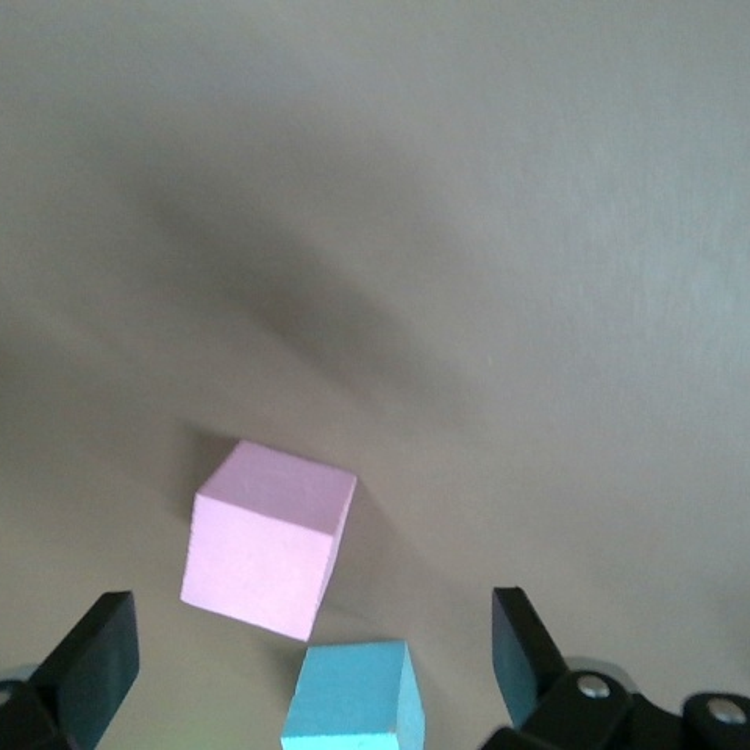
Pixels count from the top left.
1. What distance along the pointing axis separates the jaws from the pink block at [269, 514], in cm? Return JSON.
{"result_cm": 9.0}
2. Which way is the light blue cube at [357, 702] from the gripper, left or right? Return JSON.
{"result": "right"}
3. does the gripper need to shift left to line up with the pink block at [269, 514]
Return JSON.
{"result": true}
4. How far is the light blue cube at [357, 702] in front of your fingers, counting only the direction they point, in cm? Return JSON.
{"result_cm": 12.4}
